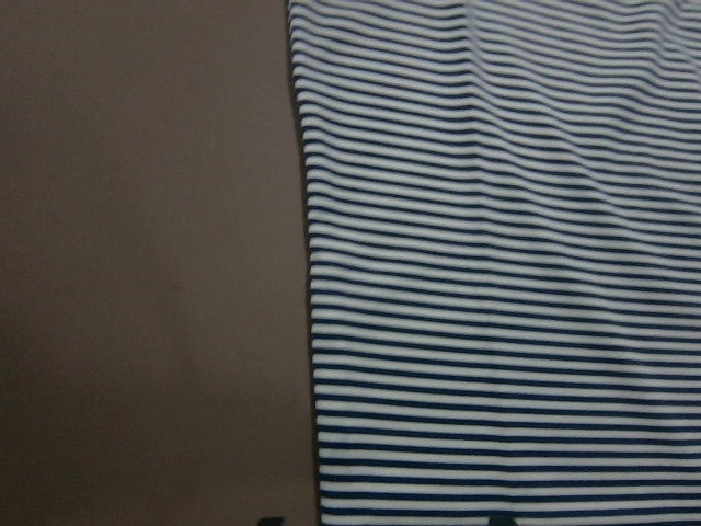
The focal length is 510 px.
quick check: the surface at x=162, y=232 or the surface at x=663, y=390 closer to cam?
The surface at x=162, y=232

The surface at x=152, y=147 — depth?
21.1 centimetres

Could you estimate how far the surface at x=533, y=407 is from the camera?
22.9 centimetres

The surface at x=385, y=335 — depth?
21.9 centimetres

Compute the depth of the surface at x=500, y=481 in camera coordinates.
21.8 centimetres

